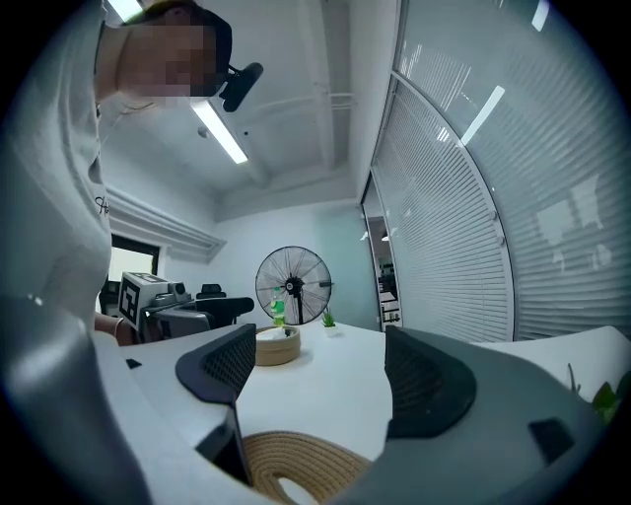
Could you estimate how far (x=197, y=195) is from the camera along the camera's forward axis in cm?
253.5

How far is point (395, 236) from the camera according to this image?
1.36 m

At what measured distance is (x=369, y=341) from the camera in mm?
494

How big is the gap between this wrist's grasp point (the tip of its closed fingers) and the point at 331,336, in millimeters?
590

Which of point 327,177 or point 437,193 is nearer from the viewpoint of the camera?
point 437,193

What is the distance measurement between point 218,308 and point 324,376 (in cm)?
30.7

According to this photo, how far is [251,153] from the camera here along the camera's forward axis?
2.33 metres

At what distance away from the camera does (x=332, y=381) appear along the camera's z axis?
0.29 meters

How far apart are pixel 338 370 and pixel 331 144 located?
307.5 centimetres

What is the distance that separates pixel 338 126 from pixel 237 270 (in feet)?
10.79

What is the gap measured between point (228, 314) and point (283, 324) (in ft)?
1.63

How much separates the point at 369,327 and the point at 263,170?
3.63 metres

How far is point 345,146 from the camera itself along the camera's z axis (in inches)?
102.78

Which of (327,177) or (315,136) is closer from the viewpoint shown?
(315,136)

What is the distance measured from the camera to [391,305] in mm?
2307

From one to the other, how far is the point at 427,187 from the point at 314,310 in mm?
1442

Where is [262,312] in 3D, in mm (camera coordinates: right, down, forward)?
(-944, 1057, 2487)

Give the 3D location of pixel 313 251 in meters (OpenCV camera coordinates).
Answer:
(-0.043, -0.037, 2.564)

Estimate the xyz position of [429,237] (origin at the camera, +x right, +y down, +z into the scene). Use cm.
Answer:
(74.7, -10.5, 83.7)

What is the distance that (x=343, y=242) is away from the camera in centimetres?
252.8

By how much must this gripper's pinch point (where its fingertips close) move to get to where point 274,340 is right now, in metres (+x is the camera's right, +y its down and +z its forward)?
(-0.116, 0.211, 0.296)

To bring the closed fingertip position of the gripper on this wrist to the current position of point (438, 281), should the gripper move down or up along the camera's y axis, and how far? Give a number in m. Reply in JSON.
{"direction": "down", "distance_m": 0.126}

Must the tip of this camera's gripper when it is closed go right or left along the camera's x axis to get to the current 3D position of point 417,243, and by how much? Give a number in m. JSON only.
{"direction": "right", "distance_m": 0.773}

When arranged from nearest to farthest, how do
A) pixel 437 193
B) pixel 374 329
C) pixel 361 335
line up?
1. pixel 361 335
2. pixel 437 193
3. pixel 374 329

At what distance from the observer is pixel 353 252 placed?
8.124ft

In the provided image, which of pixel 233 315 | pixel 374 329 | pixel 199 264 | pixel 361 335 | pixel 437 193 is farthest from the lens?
pixel 199 264

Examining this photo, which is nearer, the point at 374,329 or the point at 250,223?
the point at 374,329
